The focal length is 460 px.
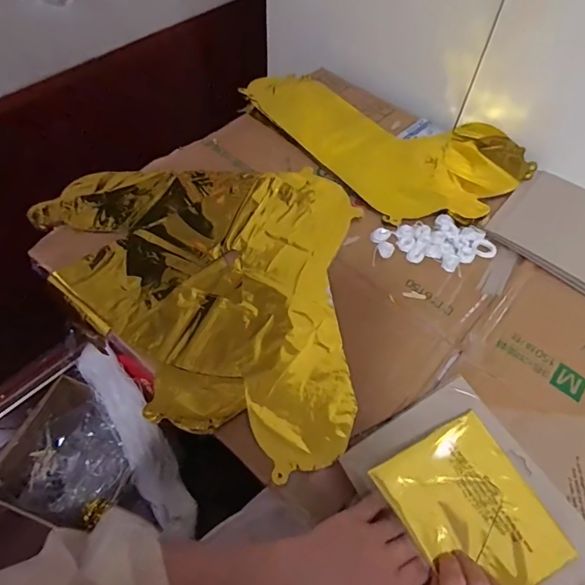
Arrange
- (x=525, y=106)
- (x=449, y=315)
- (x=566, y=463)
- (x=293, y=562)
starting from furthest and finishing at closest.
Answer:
(x=525, y=106), (x=449, y=315), (x=566, y=463), (x=293, y=562)

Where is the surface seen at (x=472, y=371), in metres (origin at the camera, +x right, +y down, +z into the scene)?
(0.197, 0.086, 0.500)

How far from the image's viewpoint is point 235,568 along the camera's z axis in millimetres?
374

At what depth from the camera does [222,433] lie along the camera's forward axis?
1.495 feet

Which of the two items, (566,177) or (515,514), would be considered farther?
(566,177)

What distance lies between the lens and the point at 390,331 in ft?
1.723

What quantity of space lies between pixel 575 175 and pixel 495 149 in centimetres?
11.9

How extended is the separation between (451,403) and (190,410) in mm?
268

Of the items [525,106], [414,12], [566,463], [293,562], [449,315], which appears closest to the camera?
[293,562]

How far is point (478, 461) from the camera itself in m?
0.433

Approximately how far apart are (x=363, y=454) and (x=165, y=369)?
0.726ft

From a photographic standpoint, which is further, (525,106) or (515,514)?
(525,106)

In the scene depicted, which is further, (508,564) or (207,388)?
(207,388)

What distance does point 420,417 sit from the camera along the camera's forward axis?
1.520 ft

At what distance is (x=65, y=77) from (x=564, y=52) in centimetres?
79.8

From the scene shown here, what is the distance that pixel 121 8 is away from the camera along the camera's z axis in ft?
3.208

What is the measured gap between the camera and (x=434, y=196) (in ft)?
2.090

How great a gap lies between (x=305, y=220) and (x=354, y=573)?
0.400 m

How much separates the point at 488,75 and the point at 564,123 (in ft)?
0.414

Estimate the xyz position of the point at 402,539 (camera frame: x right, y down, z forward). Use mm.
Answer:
(94, 210, 390)

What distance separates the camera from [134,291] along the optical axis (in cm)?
54.4

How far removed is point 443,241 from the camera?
59.1cm

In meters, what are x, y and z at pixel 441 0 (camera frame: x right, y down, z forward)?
(0.221, -0.433, 0.678)
